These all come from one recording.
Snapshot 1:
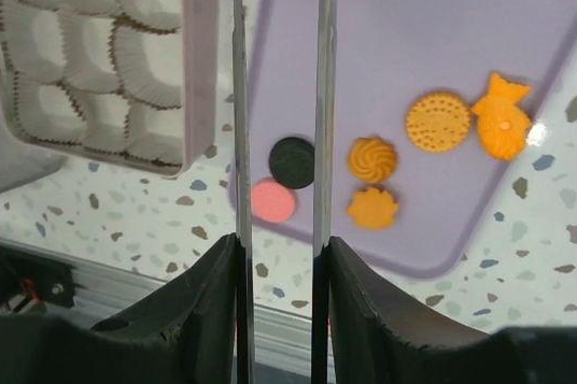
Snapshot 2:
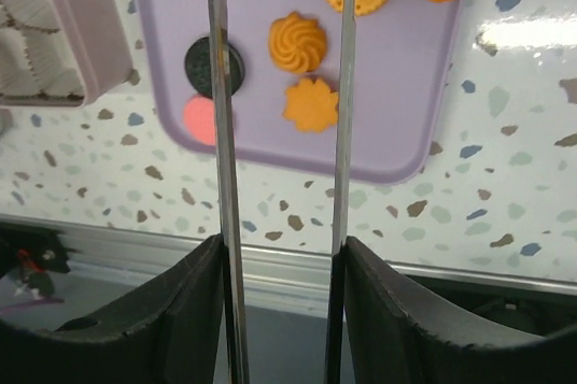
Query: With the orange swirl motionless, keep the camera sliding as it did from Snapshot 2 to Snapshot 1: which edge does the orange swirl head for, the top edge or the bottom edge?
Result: The bottom edge
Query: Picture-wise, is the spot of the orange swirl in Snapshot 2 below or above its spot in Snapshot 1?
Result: Above
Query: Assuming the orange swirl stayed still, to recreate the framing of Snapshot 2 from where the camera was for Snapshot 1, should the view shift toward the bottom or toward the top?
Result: Toward the bottom
